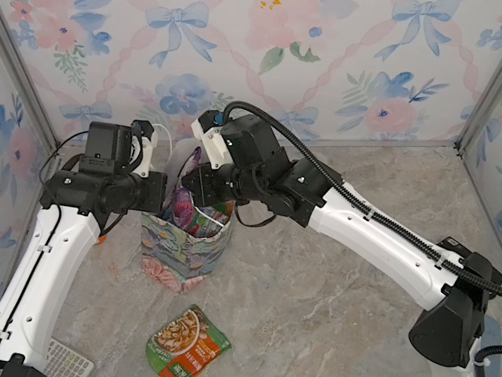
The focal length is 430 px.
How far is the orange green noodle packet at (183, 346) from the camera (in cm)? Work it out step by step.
Actual span ≈ 12.7 cm
Edge pixels: (162, 323), (204, 369)
Span in the image = √((204 − 162)² + (369 − 323)²) = 62 px
Depth = focal length × actual span / span in the image = 430 × 12.7 / 62 = 88.1 cm
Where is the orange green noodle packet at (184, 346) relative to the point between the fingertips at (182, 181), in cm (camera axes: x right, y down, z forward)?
-0.9, 32.8, 10.3
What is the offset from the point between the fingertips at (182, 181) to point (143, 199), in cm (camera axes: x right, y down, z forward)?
-5.5, 3.0, -7.1
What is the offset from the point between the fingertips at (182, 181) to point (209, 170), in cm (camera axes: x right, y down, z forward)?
5.2, -1.5, -9.0
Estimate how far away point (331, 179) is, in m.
0.56
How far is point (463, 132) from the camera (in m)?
1.23
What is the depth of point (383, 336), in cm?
88.8
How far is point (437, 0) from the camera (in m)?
0.95
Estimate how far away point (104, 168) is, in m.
0.58
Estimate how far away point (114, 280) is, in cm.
95.9
